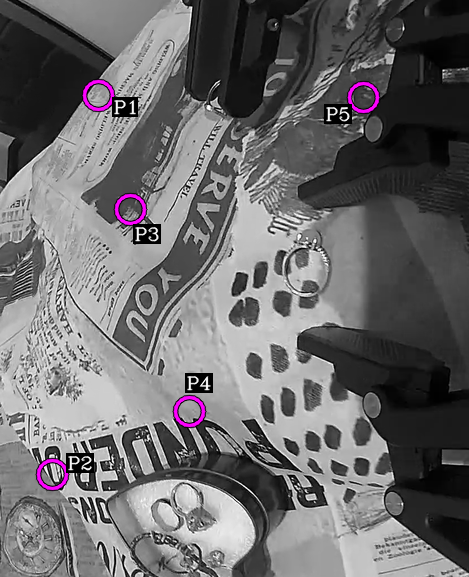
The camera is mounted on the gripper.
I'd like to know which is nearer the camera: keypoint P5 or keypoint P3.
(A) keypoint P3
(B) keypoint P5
B
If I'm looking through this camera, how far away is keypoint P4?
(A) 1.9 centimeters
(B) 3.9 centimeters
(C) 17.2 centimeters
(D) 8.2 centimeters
C
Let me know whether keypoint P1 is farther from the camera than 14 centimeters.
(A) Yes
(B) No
A
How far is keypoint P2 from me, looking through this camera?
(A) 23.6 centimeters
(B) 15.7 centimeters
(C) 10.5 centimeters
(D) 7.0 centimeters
A
